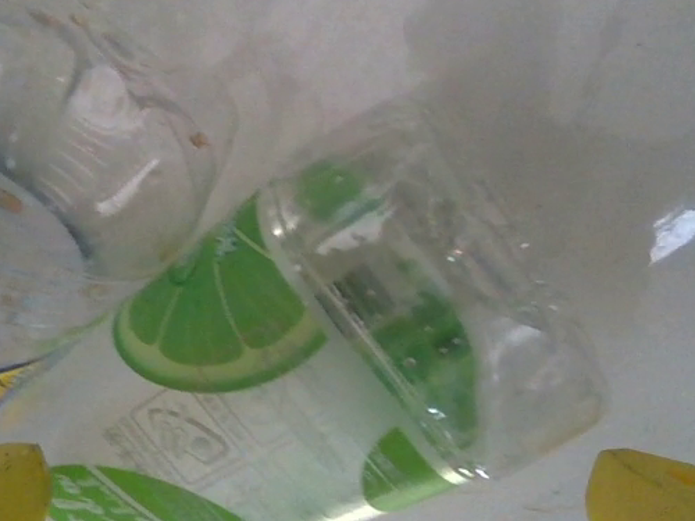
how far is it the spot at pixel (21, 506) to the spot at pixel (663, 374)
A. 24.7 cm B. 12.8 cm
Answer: B.
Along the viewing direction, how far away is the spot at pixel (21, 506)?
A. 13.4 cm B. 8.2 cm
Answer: B.
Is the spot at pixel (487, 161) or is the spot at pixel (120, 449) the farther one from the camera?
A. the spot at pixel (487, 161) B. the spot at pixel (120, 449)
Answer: A.
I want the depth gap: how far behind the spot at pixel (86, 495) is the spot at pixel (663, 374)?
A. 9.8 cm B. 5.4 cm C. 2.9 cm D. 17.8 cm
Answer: C.
